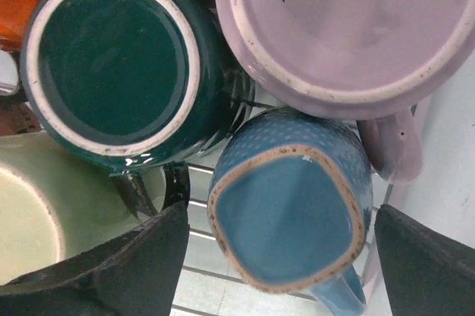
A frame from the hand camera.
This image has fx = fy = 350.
Q1. Which way should a wrist camera swing, left or right, to re-center its view from the pale green cup located at (31, 206) to the blue cup located at (290, 199)?
A1. Right.

Q2. To put the pale green cup located at (31, 206) dead centre, is aiming the camera a bit more to the right the correct fix?
A2. No.

